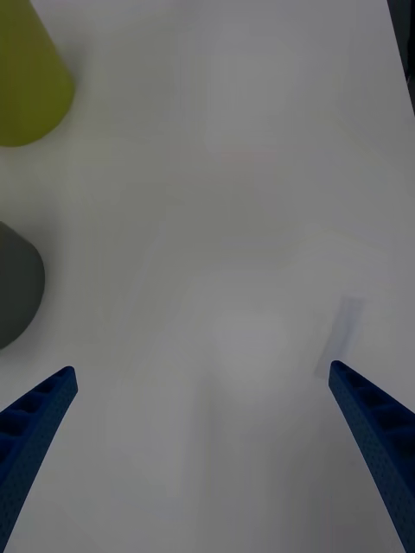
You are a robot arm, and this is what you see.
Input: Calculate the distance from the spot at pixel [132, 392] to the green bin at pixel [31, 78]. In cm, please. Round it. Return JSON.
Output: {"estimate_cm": 40}
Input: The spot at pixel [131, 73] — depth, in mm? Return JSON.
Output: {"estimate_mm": 493}
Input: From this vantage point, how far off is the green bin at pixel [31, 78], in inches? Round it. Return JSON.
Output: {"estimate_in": 17}
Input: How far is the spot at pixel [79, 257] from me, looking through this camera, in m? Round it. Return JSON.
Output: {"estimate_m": 0.42}
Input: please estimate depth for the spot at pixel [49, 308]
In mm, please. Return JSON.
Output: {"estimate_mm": 407}
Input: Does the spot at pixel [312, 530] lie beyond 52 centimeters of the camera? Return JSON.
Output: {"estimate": false}
